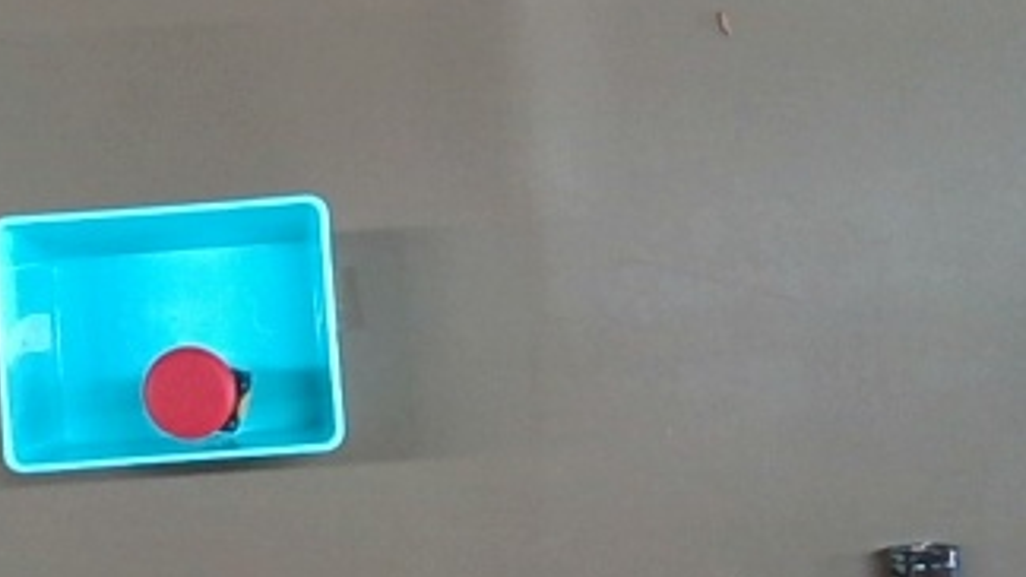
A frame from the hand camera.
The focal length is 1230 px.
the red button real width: 1.5 inches
